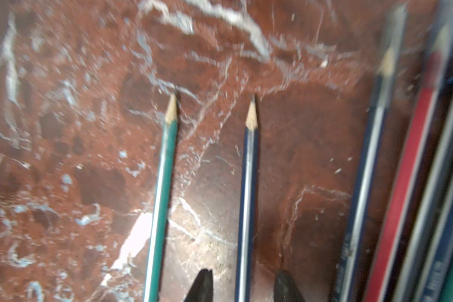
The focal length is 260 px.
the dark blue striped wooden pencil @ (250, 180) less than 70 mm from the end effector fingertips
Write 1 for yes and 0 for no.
1
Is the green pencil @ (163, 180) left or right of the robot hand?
Left.
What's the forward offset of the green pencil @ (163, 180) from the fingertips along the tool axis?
46 mm.
